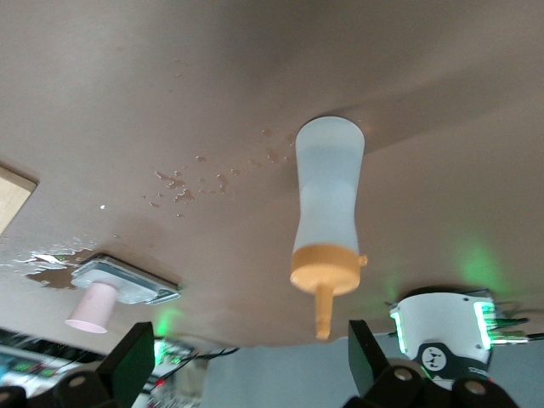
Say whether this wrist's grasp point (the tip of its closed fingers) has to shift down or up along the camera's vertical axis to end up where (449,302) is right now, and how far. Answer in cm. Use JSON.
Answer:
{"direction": "down", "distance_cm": 11.1}

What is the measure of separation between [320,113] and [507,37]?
6.08 inches

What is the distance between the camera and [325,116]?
321 millimetres

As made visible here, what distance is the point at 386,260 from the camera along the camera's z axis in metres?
0.539

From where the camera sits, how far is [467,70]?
26.6 centimetres

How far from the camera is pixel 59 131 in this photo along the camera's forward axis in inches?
15.05

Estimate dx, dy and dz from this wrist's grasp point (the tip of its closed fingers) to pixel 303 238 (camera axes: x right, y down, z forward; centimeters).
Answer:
(3.4, -3.3, 10.1)

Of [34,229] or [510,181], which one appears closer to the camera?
[510,181]

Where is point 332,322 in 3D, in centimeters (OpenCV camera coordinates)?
(14.9, 29.8, 83.4)

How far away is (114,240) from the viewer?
60.2cm

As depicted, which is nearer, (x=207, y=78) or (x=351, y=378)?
(x=207, y=78)

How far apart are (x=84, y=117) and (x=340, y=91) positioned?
0.276 metres

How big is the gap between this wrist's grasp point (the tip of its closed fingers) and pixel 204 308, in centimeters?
75.2

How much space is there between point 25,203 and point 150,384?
88.5 cm

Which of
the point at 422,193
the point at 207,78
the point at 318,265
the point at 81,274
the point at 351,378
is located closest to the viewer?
the point at 318,265

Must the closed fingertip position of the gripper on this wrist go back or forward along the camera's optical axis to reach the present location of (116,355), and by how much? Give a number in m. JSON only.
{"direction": "back", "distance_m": 0.045}

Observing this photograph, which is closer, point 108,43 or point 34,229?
point 108,43

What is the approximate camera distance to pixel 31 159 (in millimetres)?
431

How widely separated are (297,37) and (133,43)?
0.463 ft

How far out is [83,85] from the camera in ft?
1.065

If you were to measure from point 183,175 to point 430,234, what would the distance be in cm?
34.8

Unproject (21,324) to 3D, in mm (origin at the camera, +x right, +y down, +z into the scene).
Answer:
(-1037, 489, 1340)

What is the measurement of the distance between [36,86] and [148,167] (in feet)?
0.457

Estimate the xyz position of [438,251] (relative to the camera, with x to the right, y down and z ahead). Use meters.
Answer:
(0.248, 0.069, 0.494)

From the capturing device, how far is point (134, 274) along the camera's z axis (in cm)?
66.6

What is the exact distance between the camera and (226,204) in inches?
18.26

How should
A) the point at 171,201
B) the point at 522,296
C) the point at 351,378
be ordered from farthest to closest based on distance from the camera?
the point at 351,378 → the point at 522,296 → the point at 171,201
